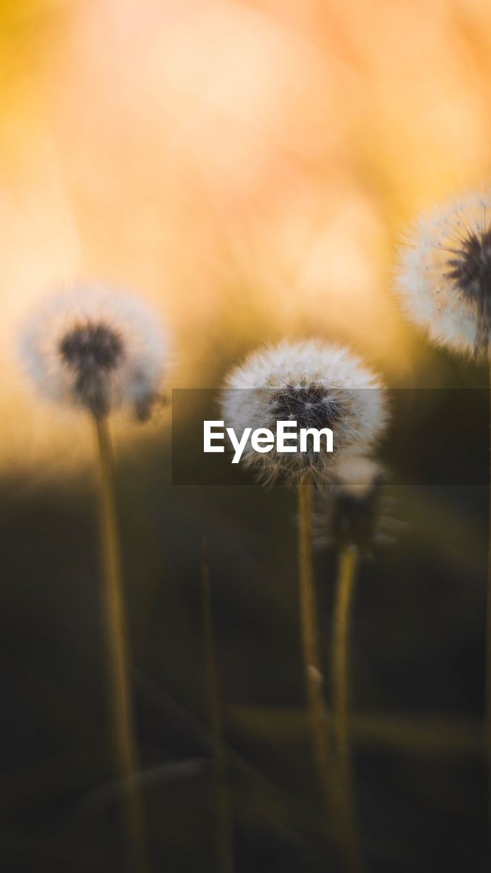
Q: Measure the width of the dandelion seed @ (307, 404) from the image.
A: 4.1cm
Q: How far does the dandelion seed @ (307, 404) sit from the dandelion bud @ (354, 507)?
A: 4.8cm
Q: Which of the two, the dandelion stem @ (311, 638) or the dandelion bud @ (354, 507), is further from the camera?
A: the dandelion bud
